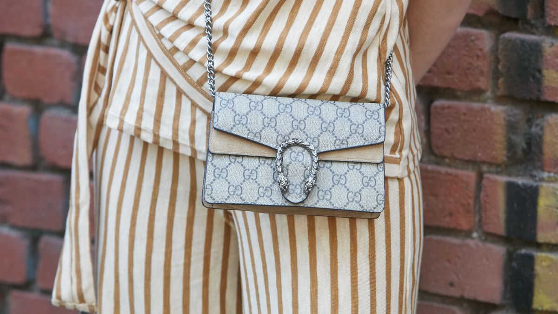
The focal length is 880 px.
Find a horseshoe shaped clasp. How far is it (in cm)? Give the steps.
Location: (279, 167)
Edges: (295, 138), (296, 203)
Size in pixels = √((296 − 295)² + (203 − 138)²) = 65 px
True size ≈ 6.0 cm
Distance from the camera = focal length × true size ÷ size in pixels = 880 × 6.0 ÷ 65 = 81.2 cm
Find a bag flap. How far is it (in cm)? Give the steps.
Location: (297, 121)
Edges: (212, 121), (382, 133)
Size in pixels = √((382 − 212)² + (133 − 121)²) = 170 px
True size ≈ 16.0 cm
Distance from the camera = focal length × true size ÷ size in pixels = 880 × 16.0 ÷ 170 = 82.8 cm
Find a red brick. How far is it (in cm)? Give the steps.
Location: (476, 132)
Edges: (430, 125), (522, 137)
Size in pixels = √((522 − 430)² + (137 − 125)²) = 93 px
True size ≈ 12.3 cm
Distance from the camera = focal length × true size ÷ size in pixels = 880 × 12.3 ÷ 93 = 116.4 cm
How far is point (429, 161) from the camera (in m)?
1.20
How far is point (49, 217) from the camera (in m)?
1.42
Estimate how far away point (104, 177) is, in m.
0.95
